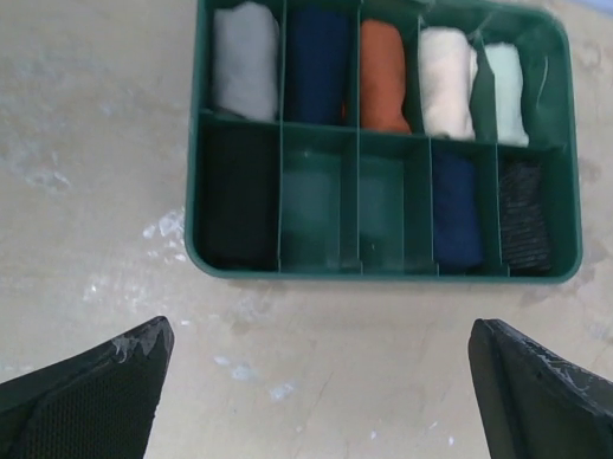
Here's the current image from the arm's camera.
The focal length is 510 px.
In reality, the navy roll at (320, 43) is 4.9 cm wide.
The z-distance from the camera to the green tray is 39.8 cm.
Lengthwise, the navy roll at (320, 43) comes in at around 9.4 cm.
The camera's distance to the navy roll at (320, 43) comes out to 40.8 cm.
